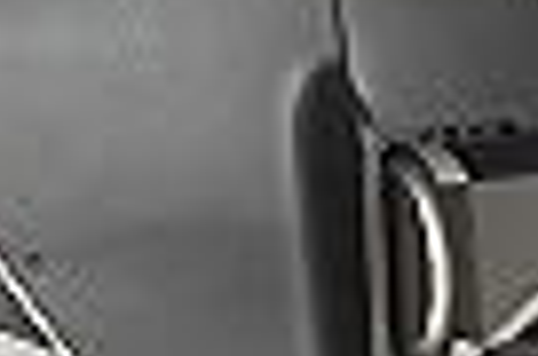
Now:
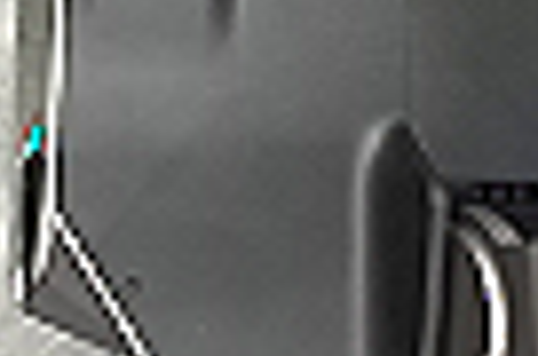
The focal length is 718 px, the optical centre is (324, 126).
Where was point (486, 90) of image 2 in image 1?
[437, 28]
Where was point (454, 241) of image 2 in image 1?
[396, 185]
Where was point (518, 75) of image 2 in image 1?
[473, 8]
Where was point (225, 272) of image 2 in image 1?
[138, 240]
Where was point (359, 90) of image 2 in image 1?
[278, 31]
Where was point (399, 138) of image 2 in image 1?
[326, 78]
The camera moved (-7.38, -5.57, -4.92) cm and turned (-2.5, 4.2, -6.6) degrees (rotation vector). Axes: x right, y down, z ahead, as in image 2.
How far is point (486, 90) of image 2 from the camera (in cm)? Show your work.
Match in image 1: (437, 28)
Lens distortion: small
Without the rotation = (437, 28) rotated by (2.5, -4.2, 6.6) degrees = (396, 8)
Parallax in x = 396 - 486 = -90 px
Pixels from centre = 396 - 324 = 72 px
Depth = (focal length * move right - pixels from centre * move ahead) / parallax = (718 * (-7.38) - 72 * (-4.92)) / (-90) = (-5298.84 - (-354.24)) / (-90) = -4944.6 / (-90) = 54.9 cm
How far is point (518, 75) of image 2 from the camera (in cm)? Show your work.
Match in image 1: (473, 8)
Lens distortion: small
Without the rotation = (473, 8) rotated by (2.5, -4.2, 6.6) degrees = (434, -8)
Parallax in x = 434 - 518 = -84 px
Pixels from centre = 434 - 324 = 110 px
Depth = (focal length * move right - pixels from centre * move ahead) / parallax = (718 * (-7.38) - 110 * (-4.92)) / (-84) = (-5298.84 - (-541.2)) / (-84) = -4757.64 / (-84) = 56.6 cm
